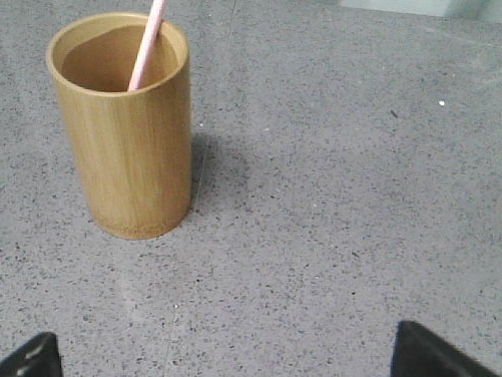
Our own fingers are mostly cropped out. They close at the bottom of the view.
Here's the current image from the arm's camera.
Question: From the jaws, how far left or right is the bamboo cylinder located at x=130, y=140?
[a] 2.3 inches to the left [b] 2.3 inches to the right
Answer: a

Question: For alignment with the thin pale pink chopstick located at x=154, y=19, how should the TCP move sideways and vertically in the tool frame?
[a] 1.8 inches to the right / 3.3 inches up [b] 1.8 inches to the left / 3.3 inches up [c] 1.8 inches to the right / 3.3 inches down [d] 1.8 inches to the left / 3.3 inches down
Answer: b

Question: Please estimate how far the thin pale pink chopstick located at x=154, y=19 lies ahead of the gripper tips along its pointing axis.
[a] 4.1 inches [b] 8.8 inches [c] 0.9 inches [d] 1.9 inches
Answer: b

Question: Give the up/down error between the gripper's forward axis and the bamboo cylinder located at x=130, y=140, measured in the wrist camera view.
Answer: 0.8 inches up.

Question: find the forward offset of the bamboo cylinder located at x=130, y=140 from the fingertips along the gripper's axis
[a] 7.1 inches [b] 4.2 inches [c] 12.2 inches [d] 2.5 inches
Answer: a

